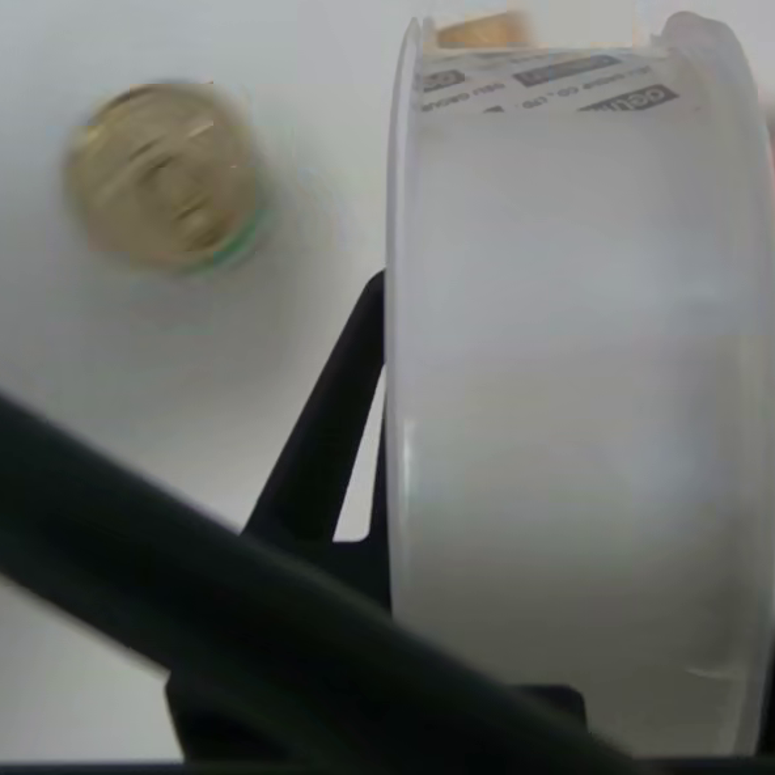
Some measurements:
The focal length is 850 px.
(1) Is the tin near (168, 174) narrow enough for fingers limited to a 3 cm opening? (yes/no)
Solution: No.
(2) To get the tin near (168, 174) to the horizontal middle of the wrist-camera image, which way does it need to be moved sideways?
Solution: Right.
